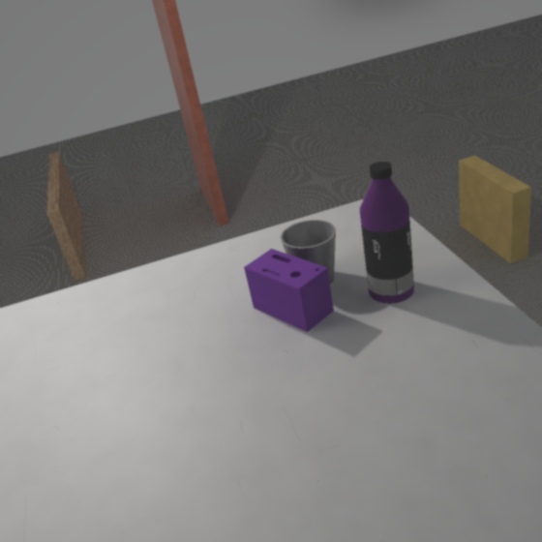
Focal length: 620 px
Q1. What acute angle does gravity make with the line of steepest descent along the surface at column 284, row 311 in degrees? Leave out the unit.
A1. 0

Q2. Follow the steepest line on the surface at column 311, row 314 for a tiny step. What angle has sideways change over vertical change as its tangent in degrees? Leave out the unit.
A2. 0

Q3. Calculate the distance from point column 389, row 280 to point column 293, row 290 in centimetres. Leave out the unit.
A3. 14.4

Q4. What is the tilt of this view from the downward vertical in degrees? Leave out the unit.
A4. 58

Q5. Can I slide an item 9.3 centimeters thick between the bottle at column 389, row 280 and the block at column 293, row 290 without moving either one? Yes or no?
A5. no

